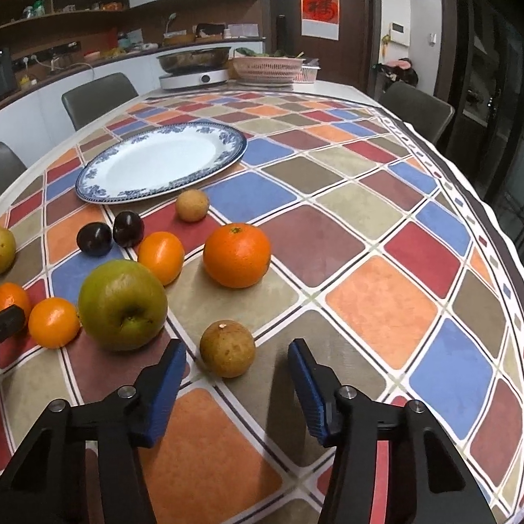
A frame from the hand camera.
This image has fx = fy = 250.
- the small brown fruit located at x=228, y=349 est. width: 1.1 inches.
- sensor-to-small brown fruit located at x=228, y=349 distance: 4.2 inches.
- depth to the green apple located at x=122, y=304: 4.1 inches.
